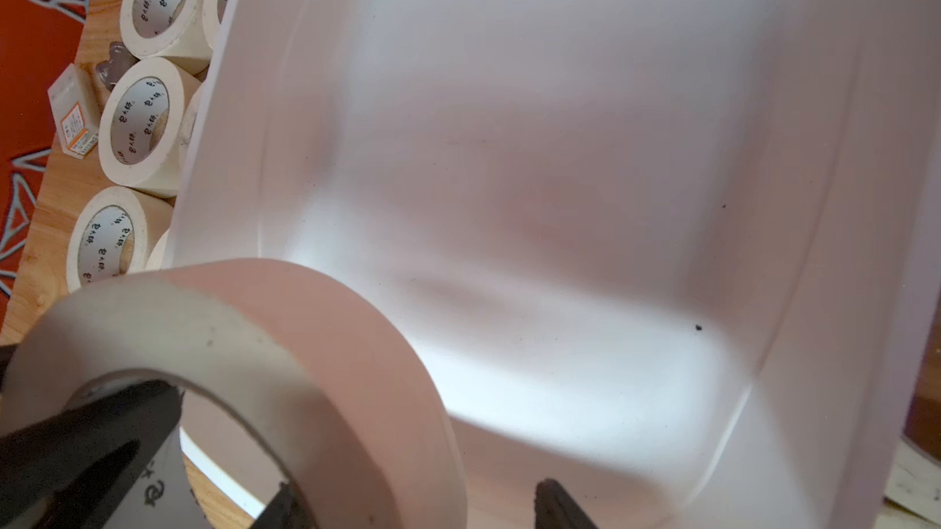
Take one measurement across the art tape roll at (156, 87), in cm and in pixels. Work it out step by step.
True size ≈ 11.6 cm
Edges: (132, 187), (159, 58)
Size in pixels = sqrt((159 - 132)^2 + (187 - 58)^2) = 132 px
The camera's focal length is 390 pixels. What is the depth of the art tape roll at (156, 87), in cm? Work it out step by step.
Depth = focal length * true size / size in pixels = 390 * 11.6 / 132 = 34.3 cm
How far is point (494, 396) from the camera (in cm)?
23.8
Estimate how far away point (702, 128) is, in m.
0.215
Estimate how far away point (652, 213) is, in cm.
21.9
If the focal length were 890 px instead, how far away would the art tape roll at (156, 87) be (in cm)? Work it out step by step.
Depth = focal length * true size / size in pixels = 890 * 11.6 / 132 = 78.2 cm
